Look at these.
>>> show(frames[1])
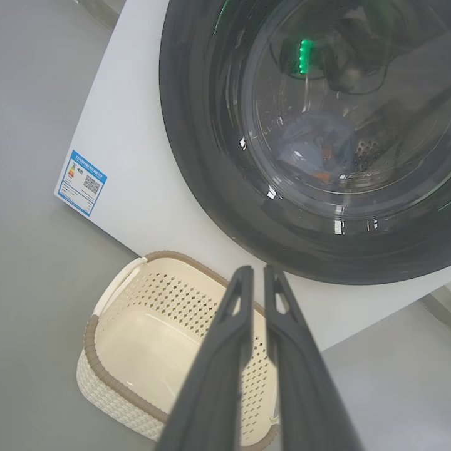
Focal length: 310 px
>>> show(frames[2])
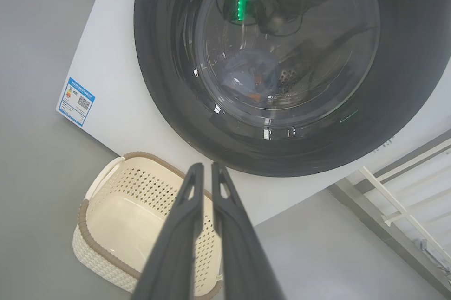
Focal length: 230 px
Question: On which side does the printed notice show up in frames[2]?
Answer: left

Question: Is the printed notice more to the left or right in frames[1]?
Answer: left

